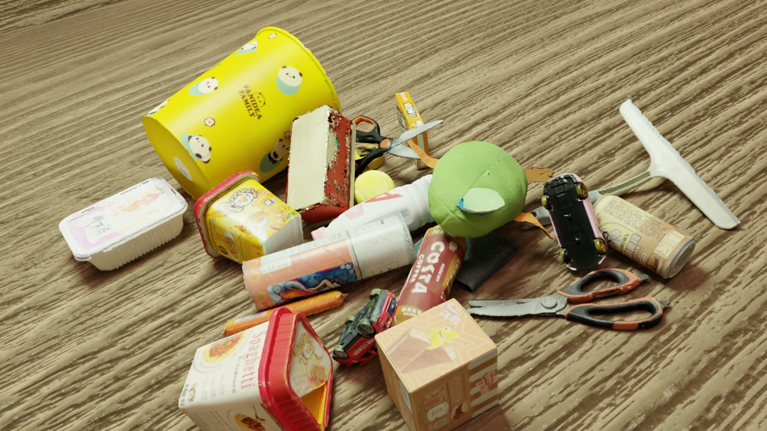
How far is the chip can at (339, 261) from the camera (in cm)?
71.3
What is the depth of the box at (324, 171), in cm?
82.6
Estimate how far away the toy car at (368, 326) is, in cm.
59.5
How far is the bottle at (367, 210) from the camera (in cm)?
78.0
